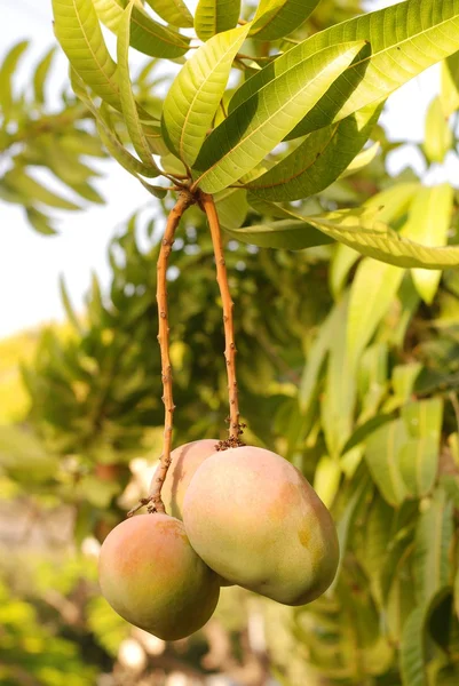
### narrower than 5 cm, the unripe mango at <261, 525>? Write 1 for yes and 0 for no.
0

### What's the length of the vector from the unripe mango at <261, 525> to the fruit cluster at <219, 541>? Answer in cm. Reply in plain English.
2.6 cm or so.

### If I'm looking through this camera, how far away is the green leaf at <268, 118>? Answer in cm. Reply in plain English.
Looks like 66.7 cm.

